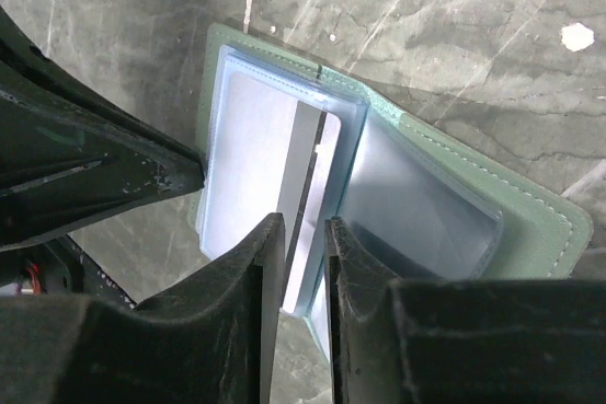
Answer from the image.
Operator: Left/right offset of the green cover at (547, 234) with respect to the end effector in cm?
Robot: right by 6.6cm
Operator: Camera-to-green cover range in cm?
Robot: 11.9cm
